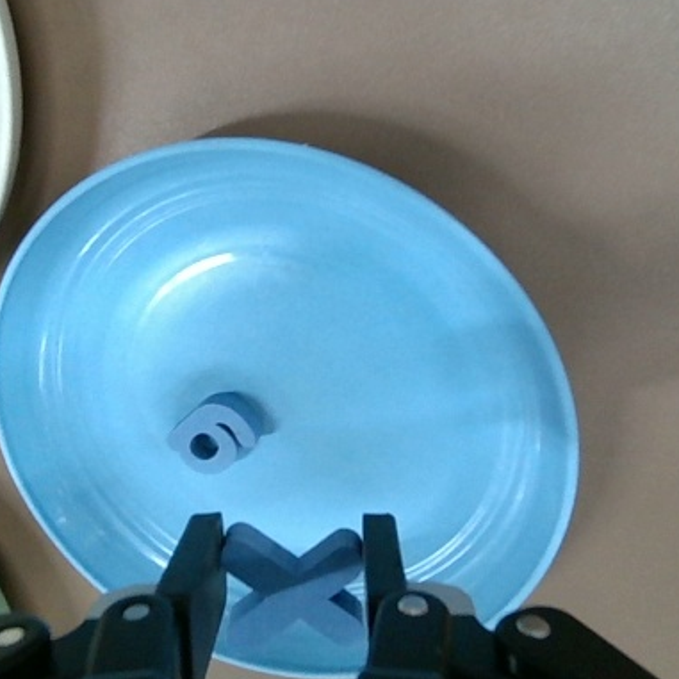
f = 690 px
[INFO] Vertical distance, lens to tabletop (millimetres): 205
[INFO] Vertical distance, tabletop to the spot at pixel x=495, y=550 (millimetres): 19
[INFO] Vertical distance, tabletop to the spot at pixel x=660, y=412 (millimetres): 0
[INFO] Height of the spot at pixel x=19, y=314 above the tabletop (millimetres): 23
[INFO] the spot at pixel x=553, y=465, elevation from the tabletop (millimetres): 23
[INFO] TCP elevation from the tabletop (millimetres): 80
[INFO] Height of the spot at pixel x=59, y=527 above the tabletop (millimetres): 25
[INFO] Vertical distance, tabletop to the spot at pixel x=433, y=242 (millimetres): 16
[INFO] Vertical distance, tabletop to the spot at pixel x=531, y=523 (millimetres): 22
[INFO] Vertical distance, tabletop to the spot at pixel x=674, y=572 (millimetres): 0
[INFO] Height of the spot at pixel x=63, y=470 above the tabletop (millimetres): 18
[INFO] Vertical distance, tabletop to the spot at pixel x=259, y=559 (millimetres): 95
